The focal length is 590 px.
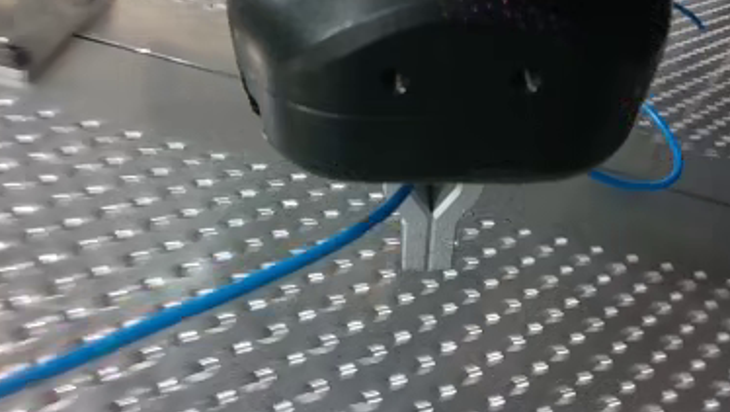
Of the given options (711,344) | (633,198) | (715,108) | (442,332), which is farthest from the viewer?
(715,108)

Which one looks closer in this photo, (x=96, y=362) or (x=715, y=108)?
(x=96, y=362)

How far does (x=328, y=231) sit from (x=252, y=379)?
0.270 feet

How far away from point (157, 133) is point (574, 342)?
8.59 inches

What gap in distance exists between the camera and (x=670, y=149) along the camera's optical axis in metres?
0.40

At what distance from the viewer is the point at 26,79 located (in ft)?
0.98

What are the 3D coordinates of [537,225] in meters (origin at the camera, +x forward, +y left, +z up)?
(0.308, -0.091, -0.010)

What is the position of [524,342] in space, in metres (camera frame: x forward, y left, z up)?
(0.250, -0.068, -0.058)

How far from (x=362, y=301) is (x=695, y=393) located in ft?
0.49

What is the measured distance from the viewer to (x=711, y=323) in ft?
0.94

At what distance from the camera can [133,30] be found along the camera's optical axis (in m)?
0.35

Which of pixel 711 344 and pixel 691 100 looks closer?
pixel 711 344

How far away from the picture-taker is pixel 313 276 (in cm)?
25.1

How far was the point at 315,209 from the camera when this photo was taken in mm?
280

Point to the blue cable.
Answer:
(207,299)

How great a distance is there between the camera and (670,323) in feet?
0.91

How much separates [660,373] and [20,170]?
29.0 centimetres

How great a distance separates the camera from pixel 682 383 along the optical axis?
0.25m
